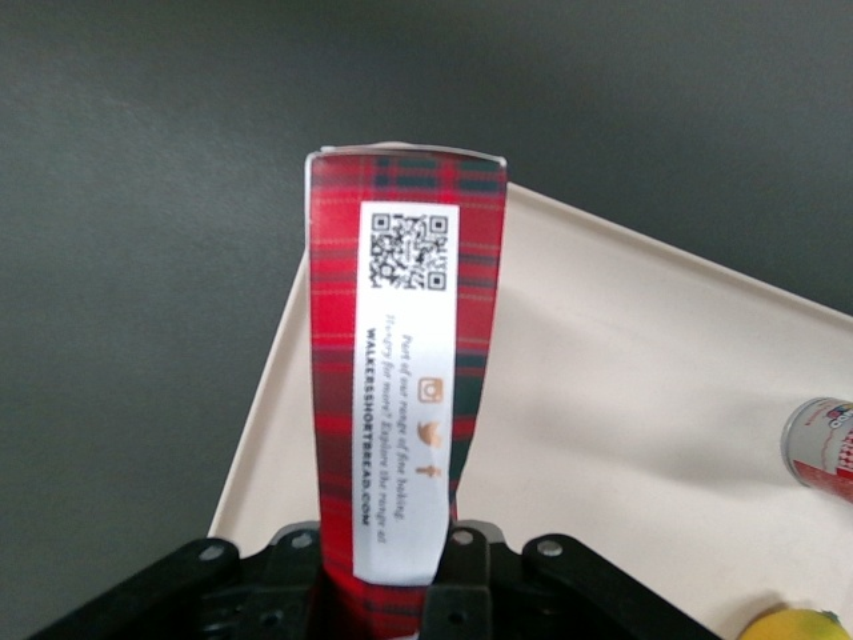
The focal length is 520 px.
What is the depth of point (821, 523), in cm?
29.2
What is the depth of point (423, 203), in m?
0.090
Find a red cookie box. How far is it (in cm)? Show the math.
Position in the image: (400, 387)
Endpoints: (313, 392), (481, 392)
Apparent size = 481 - 313 = 168 px
Actual size: about 3.1 cm
Depth = focal length * actual size / apparent size = 520 * 3.1 / 168 = 9.6 cm
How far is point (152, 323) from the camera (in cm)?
25.4
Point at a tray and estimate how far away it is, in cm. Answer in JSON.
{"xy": [640, 387], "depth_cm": 28.2}
